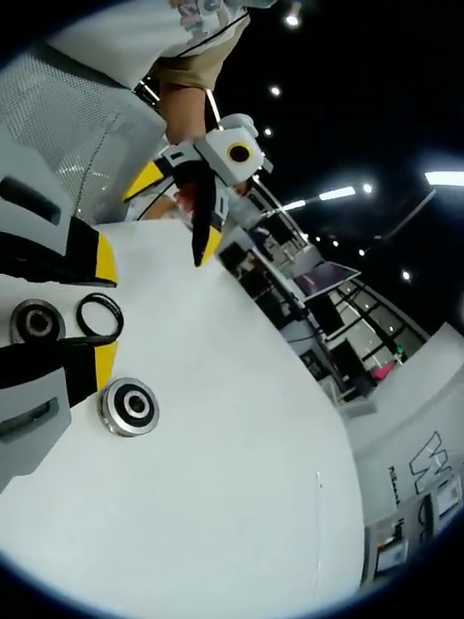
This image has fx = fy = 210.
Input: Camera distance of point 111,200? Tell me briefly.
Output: I'd say 10.2in.
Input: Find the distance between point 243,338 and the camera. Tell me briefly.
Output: I'd estimate 15.3in.
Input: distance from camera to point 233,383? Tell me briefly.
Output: Looks like 10.6in.
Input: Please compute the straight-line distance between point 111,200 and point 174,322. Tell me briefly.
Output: Roughly 8.8in.
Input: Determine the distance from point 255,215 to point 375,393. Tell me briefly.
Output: Estimated: 151.6in.
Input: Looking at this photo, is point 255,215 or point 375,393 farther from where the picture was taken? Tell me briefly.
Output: It would be point 255,215.
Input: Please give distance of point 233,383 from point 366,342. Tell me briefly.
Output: Somewhere around 137.8in.
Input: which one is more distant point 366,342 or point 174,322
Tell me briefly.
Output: Point 366,342 sits farther back.
